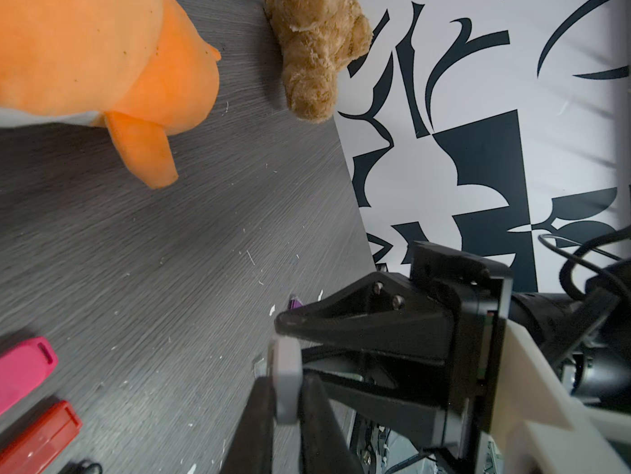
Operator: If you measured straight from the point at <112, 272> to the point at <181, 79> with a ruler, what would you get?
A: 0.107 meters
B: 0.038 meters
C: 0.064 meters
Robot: A
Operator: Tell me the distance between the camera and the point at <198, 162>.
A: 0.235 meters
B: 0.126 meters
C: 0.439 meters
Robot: A
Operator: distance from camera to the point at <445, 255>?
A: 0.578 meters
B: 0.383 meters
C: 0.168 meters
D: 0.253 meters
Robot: C
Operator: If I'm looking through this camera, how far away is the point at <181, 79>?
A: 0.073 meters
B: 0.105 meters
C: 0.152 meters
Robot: C
